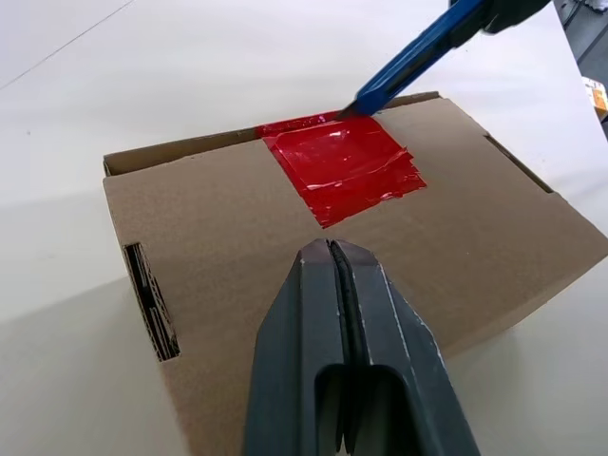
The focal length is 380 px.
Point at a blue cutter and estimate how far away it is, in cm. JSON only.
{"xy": [461, 21], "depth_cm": 16.2}
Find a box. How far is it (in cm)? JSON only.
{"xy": [480, 246], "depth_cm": 12.2}
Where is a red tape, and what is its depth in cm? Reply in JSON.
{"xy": [345, 166], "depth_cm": 13.7}
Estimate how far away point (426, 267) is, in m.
0.115
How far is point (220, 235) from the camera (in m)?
0.110
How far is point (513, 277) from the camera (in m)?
0.116
